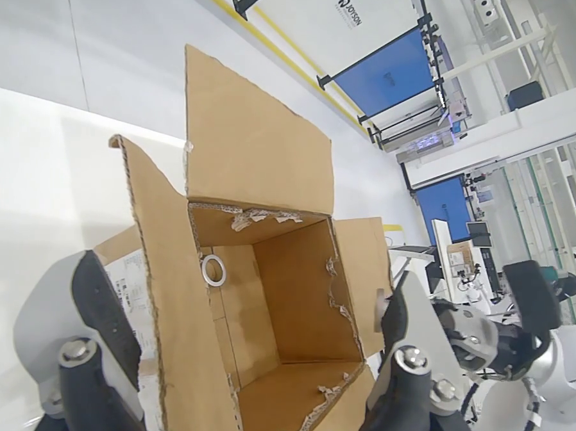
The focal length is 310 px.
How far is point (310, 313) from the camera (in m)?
0.494
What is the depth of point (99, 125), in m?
0.388
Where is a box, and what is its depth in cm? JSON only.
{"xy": [258, 357], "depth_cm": 50.7}
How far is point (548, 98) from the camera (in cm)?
411.6
